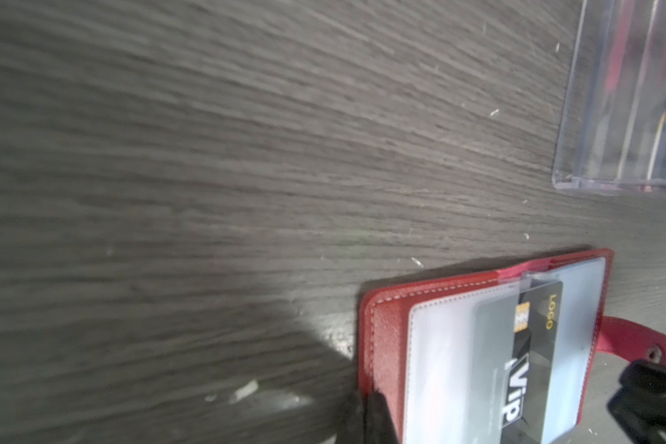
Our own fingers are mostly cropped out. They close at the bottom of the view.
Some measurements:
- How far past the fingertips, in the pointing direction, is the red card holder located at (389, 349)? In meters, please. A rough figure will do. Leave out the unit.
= 0.01
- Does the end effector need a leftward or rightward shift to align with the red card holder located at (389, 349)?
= right
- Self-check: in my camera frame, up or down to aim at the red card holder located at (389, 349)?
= up
